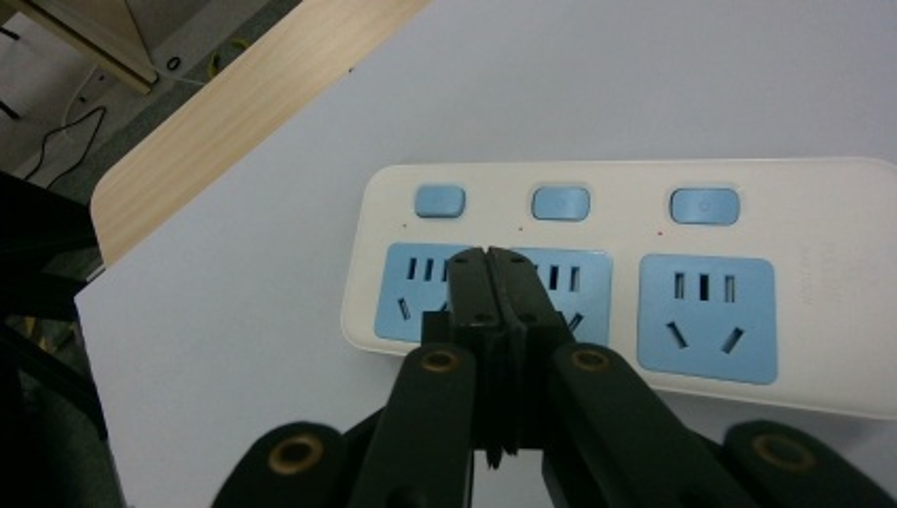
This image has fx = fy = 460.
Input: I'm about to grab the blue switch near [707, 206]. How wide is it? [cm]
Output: roughly 1.0 centimeters
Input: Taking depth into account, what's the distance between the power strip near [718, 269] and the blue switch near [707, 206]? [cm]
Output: About 1.9 centimeters.
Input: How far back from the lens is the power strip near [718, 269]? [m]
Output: Estimated at 0.129 meters.
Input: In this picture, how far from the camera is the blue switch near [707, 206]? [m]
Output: About 0.135 meters from the camera.
